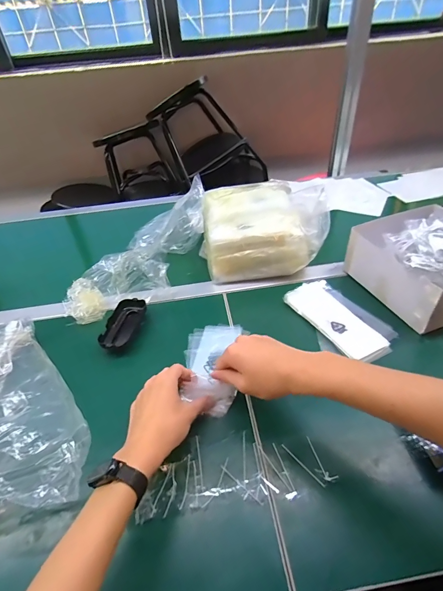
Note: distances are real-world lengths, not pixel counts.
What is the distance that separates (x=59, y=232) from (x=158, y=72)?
4.346 ft

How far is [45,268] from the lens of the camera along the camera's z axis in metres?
2.44

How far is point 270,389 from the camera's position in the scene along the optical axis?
14.09 inches

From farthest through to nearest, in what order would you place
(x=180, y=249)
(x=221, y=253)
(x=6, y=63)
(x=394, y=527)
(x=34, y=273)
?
(x=34, y=273) → (x=6, y=63) → (x=180, y=249) → (x=221, y=253) → (x=394, y=527)

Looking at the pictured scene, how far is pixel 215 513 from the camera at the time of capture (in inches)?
14.02

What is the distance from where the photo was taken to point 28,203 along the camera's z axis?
7.743 ft

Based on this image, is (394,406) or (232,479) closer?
(394,406)

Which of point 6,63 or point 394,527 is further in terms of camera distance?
point 6,63

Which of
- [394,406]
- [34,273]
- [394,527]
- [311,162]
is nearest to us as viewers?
[394,406]

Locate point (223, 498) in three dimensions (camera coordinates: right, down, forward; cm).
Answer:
(0.2, 22.9, 36.4)

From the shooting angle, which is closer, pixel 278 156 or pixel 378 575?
pixel 378 575

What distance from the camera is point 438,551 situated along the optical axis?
0.34m

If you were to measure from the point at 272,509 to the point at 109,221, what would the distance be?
178.7 centimetres

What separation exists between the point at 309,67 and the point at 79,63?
107.3cm

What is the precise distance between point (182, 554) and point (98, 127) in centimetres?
276.6

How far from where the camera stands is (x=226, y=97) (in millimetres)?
1819

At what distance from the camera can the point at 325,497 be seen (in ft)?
1.20

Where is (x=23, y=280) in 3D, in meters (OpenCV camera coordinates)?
(-1.447, -0.109, 2.375)

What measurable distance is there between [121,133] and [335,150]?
93.8 cm

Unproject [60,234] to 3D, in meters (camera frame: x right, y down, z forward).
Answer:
(-1.196, -0.452, 2.415)

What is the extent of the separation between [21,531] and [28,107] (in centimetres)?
265.7

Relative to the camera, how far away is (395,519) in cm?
36.3

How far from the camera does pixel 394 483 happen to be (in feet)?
1.25
